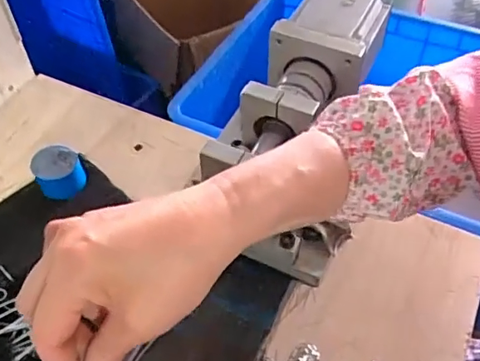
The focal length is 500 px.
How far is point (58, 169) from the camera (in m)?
0.523
